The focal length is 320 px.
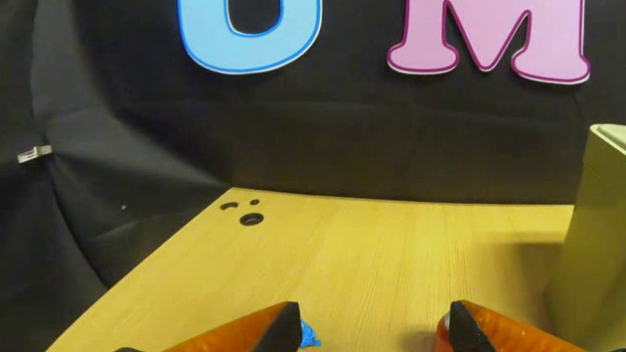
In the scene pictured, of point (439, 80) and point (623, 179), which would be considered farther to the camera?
point (439, 80)

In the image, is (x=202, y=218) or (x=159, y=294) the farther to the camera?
(x=202, y=218)

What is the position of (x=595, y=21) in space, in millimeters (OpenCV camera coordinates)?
(451, -298, 308)

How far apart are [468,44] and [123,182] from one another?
84.3 cm

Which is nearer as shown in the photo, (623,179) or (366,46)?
(623,179)

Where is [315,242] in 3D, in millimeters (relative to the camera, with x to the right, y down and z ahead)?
(2, 139, 582)

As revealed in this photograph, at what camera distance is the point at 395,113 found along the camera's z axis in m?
0.540

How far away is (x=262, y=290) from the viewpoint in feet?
1.551

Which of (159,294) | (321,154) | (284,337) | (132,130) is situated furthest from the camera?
(132,130)

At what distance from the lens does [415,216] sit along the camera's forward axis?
622mm

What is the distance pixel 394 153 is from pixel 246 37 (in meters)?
0.376

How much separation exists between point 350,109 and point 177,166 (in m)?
0.473

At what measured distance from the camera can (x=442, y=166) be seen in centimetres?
58.0

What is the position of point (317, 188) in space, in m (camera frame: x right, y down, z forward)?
(0.009, 0.031, 0.704)

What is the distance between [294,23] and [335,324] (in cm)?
53.6

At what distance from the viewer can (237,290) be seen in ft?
1.561

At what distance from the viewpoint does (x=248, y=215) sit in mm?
693

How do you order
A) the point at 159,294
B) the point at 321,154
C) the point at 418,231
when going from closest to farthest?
the point at 159,294 → the point at 418,231 → the point at 321,154

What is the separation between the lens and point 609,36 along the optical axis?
309 millimetres

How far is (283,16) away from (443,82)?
30.5 cm

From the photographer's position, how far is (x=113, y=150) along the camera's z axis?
2.296 feet

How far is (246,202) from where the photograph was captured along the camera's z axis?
753mm

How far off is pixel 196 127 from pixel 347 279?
0.488 m
